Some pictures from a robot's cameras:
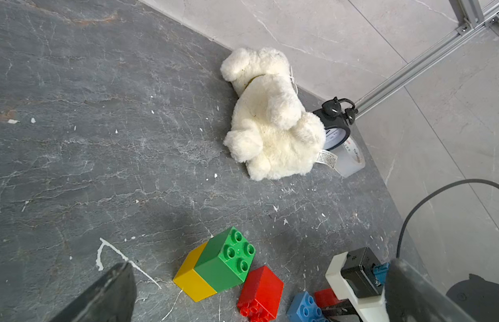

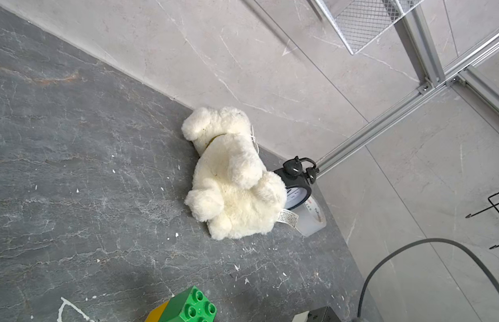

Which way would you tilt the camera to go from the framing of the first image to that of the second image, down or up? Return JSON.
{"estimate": "up"}
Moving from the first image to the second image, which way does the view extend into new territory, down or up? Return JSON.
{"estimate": "up"}
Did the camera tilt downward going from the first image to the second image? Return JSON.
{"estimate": "no"}
